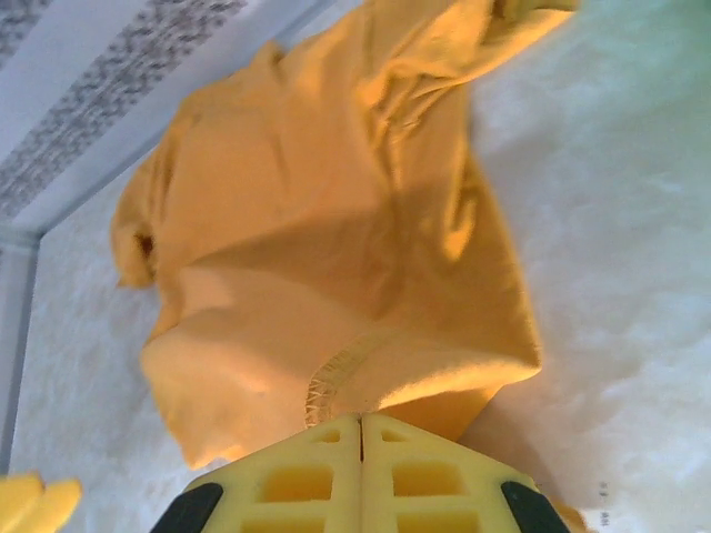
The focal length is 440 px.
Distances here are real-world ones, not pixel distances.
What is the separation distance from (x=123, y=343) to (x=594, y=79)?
0.552m

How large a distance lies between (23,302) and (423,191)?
0.779 meters

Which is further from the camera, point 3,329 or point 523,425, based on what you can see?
point 3,329

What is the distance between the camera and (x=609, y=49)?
0.279 metres

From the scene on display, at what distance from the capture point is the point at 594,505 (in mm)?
227

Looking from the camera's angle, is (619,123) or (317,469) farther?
(619,123)

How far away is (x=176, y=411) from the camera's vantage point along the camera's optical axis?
373 mm

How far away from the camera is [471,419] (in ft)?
0.883

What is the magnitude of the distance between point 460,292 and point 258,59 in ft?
1.104

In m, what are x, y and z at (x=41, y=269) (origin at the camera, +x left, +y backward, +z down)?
(0.543, -0.747, -0.003)

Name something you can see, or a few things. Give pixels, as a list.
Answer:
- stitched hem (333, 378)

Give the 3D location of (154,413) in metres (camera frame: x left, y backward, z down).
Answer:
(0.215, -0.464, 0.152)

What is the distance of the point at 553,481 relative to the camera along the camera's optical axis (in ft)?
0.790

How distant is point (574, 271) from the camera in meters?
0.260

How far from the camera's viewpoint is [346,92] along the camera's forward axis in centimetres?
36.3

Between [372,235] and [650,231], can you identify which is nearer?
[650,231]

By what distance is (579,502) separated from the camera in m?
0.231

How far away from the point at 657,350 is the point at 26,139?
2.568ft
